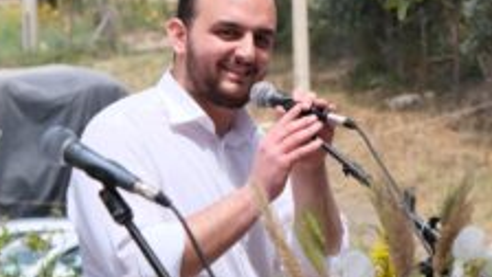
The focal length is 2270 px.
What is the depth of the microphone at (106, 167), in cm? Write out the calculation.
Edge pixels: (47, 128), (164, 207)
Physical span across the line of sight: about 30.0 cm
Span in pixels = sqrt((164 - 47)^2 + (207 - 128)^2) = 141 px
Distance = focal length * physical span / span in pixels = 2270 * 30.0 / 141 = 483.0 cm
